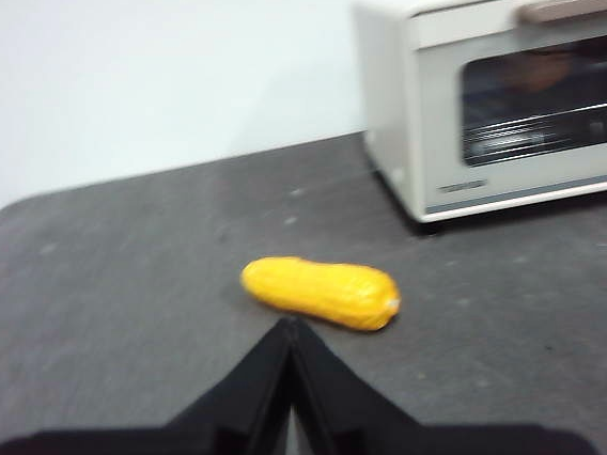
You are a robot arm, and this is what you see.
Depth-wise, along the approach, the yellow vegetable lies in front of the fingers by 210 millimetres.
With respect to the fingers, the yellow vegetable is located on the right.
